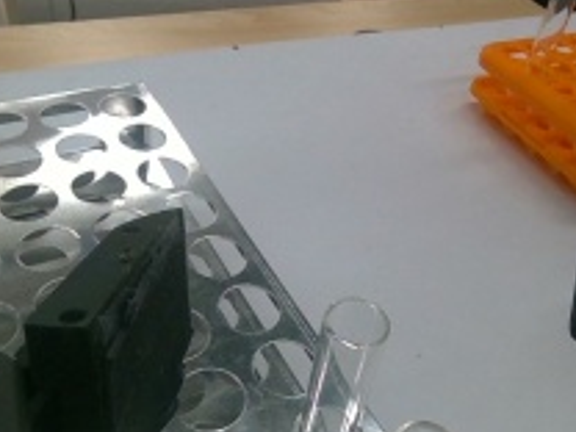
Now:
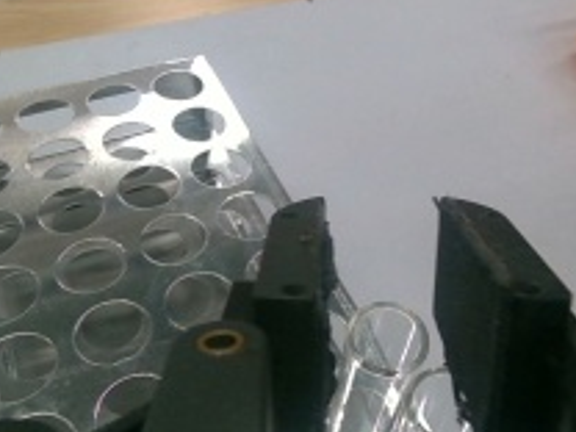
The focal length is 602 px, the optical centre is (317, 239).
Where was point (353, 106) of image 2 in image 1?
[275, 140]
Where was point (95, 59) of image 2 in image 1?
[33, 90]
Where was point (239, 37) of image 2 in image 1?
[171, 77]
